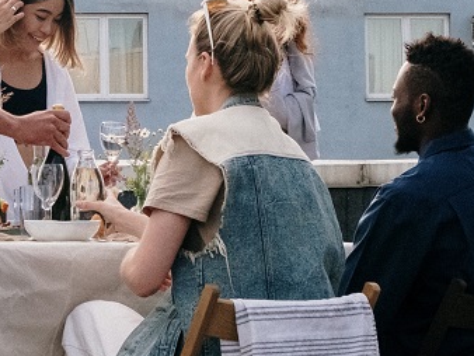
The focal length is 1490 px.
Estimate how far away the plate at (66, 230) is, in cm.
412.1
